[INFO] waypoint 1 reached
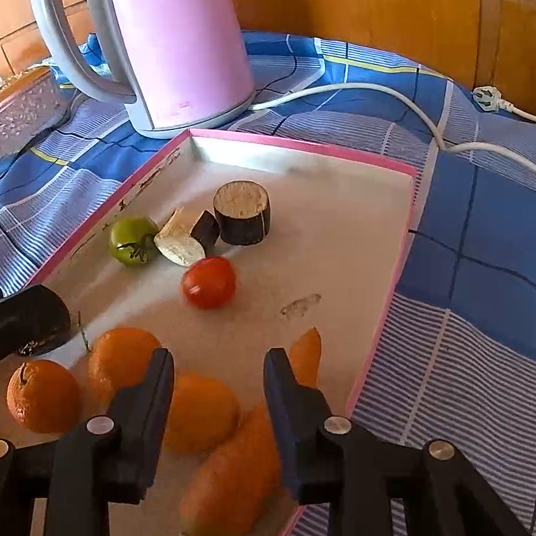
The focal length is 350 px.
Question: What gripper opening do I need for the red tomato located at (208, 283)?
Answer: 2.9 cm

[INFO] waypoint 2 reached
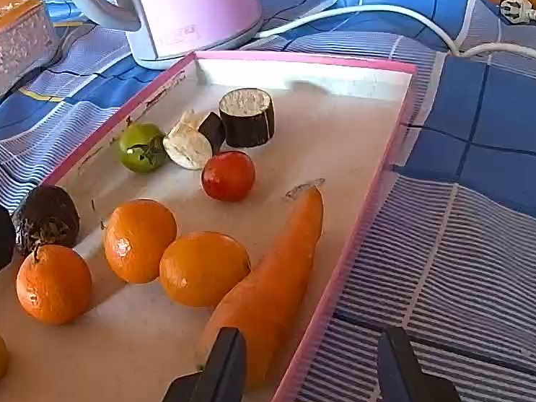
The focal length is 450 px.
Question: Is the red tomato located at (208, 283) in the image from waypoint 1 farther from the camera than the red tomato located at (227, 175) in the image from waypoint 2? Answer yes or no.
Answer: no

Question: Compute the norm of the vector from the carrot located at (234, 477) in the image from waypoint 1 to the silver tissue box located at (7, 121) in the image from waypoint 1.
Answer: 47.8 cm

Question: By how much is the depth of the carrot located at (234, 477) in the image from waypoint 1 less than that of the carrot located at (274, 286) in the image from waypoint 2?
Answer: 6.1 cm

